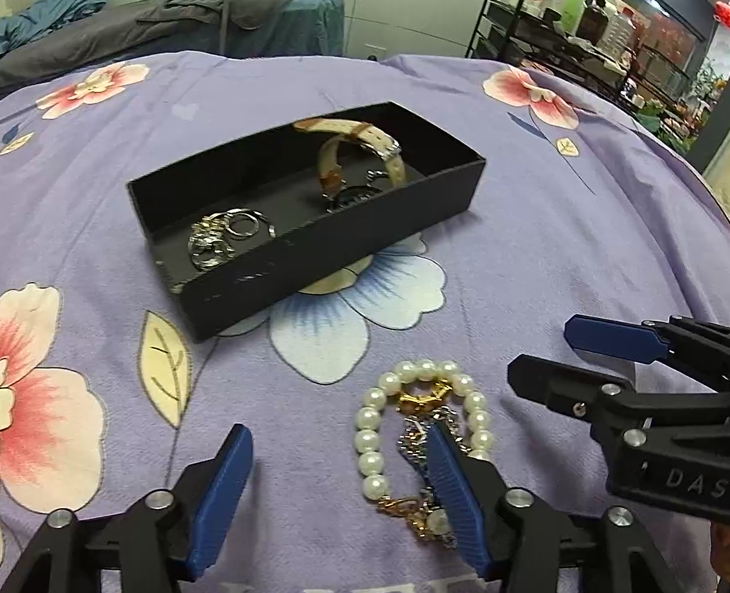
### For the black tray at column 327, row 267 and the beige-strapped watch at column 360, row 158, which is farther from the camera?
beige-strapped watch

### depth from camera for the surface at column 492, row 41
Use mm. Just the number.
815

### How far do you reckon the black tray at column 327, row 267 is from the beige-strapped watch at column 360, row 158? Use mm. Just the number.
121

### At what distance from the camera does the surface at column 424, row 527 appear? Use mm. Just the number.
113

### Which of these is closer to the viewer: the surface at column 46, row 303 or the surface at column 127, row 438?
surface at column 127, row 438

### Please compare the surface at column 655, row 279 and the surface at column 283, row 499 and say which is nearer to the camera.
surface at column 283, row 499

